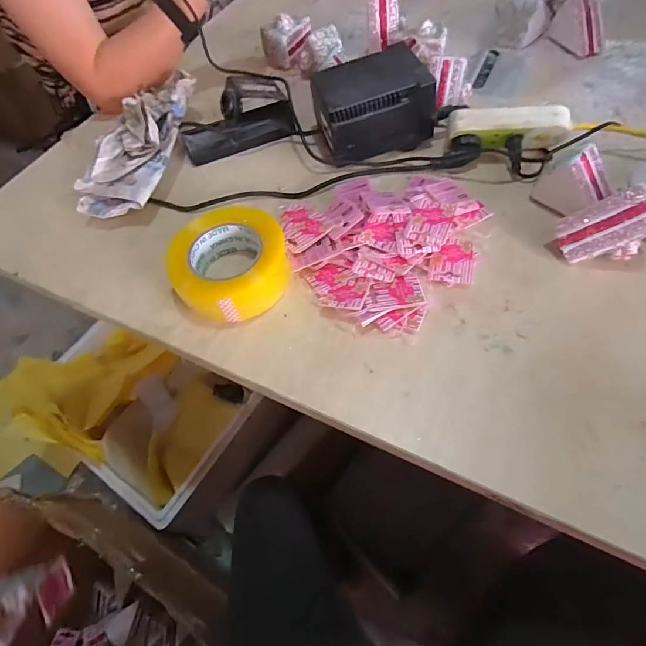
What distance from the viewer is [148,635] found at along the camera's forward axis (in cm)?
81.6

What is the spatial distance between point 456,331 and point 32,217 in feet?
1.964

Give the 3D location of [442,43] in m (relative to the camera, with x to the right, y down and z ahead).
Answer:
(0.192, -0.450, 0.656)

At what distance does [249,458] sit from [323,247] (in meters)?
0.758

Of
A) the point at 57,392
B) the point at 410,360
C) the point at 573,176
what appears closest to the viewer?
the point at 410,360

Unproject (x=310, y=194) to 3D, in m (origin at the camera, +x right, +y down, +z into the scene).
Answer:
(-0.016, -0.172, 0.548)

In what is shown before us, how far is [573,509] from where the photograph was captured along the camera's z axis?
0.337m

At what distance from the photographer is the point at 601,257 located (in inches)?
17.73

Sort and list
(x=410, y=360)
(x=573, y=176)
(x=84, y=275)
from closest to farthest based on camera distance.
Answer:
(x=410, y=360)
(x=573, y=176)
(x=84, y=275)

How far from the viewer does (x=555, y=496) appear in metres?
0.343

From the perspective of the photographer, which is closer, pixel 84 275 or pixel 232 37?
pixel 84 275

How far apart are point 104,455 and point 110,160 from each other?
23.18 inches

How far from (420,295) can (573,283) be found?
16.7 cm

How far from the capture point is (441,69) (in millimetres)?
595

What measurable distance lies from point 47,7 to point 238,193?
1.407 feet

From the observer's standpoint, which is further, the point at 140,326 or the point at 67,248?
the point at 67,248

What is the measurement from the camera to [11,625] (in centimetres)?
41.4

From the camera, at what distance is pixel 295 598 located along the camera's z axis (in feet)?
2.189

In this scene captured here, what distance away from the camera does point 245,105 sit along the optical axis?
0.617m

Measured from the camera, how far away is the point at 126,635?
813mm

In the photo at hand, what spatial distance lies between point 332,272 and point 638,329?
30.9cm

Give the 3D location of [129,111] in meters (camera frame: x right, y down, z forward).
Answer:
(-0.289, -0.317, 0.611)

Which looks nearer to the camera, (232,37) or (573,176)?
(573,176)
